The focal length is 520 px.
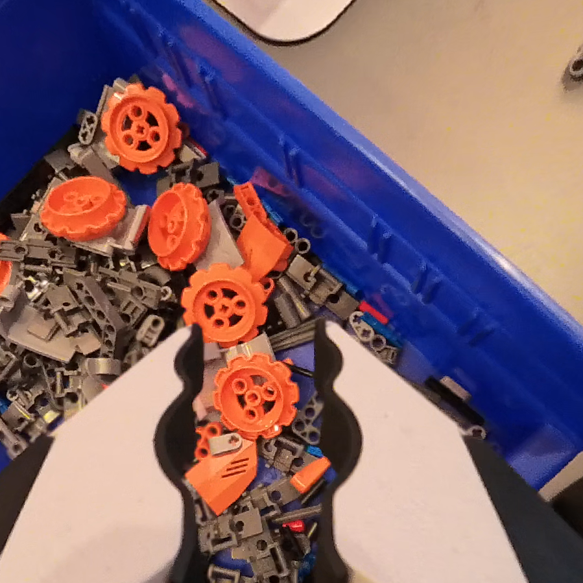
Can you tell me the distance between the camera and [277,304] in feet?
0.82

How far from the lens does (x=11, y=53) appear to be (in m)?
0.25

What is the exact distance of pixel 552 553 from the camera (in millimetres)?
69

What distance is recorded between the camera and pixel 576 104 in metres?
0.28

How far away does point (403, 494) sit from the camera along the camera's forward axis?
0.08 metres

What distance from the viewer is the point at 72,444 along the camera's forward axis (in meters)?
0.09

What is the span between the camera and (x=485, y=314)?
0.575 feet

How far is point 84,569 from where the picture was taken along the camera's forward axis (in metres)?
0.06

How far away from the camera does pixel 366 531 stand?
0.07 meters
